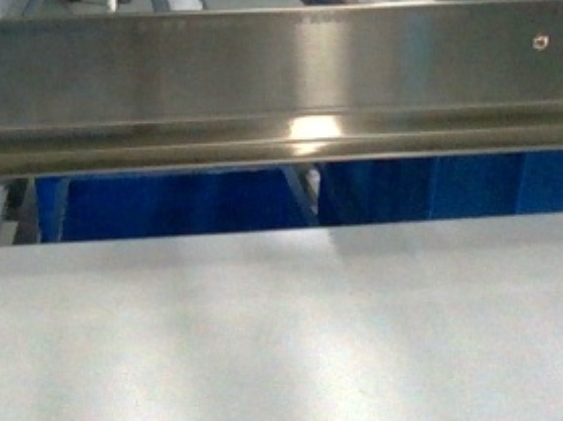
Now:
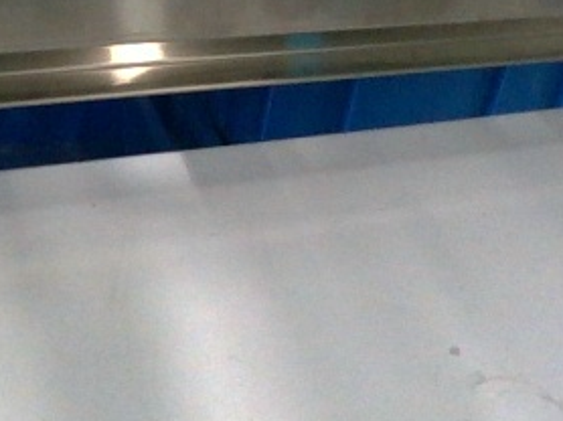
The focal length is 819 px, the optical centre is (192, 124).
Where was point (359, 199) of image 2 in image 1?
[494, 272]
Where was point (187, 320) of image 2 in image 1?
[324, 360]
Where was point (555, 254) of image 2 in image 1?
out of view
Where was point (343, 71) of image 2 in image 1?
[467, 147]
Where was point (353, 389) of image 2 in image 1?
out of view
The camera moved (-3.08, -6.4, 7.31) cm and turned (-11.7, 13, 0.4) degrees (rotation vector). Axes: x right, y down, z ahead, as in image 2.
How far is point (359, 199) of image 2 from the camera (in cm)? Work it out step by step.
In image 1: (494, 272)
Lens distortion: small
Corrected for the turn = (494, 272) rotated by (11.7, -13, -0.4) degrees = (293, 98)
Shift in y = 98 − 199 = -101 px
Pixels from centre = 98 − 124 = -26 px
Depth = (focal length × move down − pixels from centre × move ahead) ÷ shift = (819 × (-6.4) − (-26) × 7.31) ÷ (-101) = (-5241.6 − (-190.06)) ÷ (-101) = -5051.54 ÷ (-101) = 50.0 cm
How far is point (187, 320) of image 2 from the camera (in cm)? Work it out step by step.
In image 1: (324, 360)
Lens distortion: small
Corrected for the turn = (324, 360) rotated by (11.7, -13, -0.4) degrees = (136, 184)
Shift in y = 184 − 320 = -136 px
Pixels from centre = 184 − 124 = 60 px
Depth = (focal length × move down − pixels from centre × move ahead) ÷ shift = (819 × (-6.4) − 60 × 7.31) ÷ (-136) = (-5241.6 − 438.6) ÷ (-136) = -5680.2 ÷ (-136) = 41.8 cm
